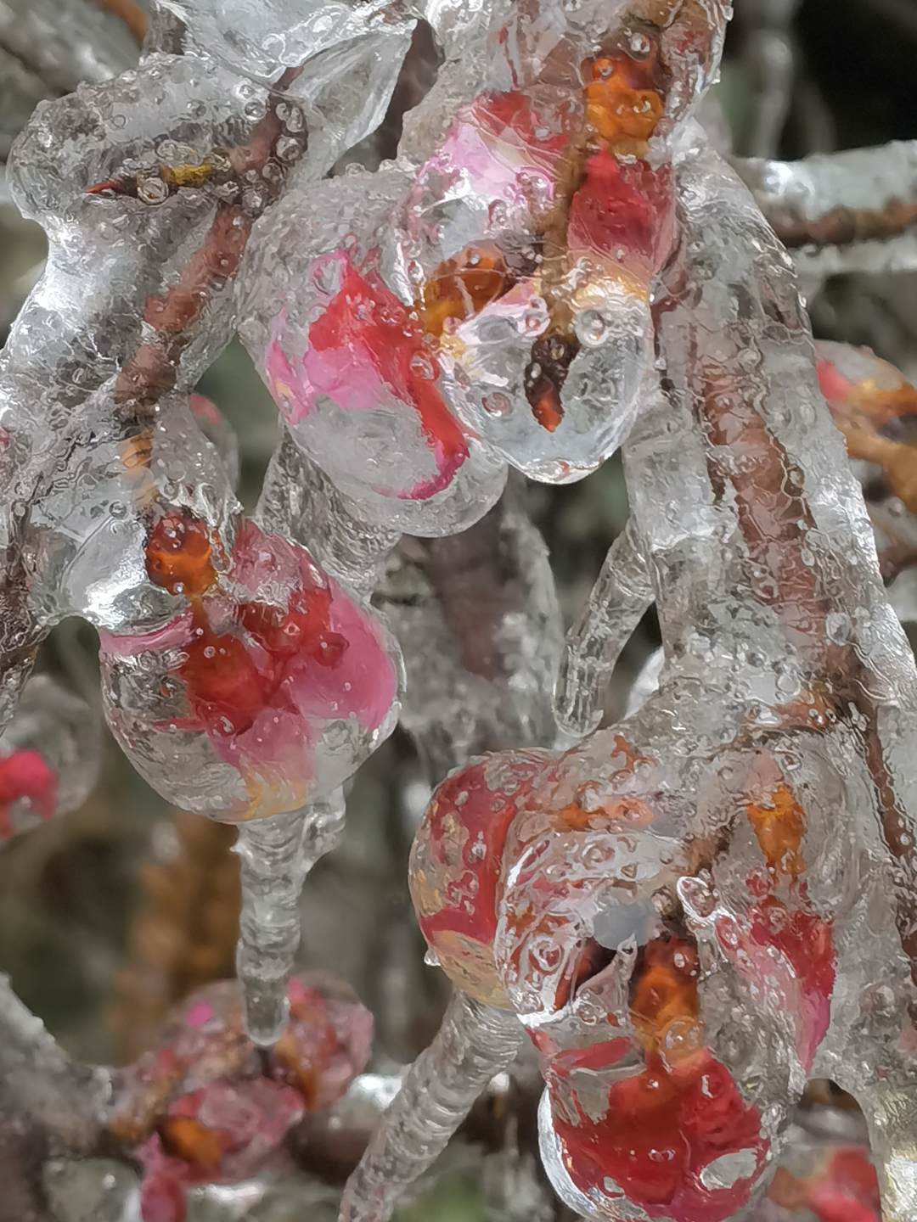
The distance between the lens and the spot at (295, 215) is 98 mm.
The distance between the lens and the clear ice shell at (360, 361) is 94 mm.
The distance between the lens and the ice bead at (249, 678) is 106 mm.
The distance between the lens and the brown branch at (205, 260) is 99 mm.
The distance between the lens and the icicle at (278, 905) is 130 mm.
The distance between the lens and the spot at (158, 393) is 102 mm.
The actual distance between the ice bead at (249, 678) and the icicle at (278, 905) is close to 30 mm.
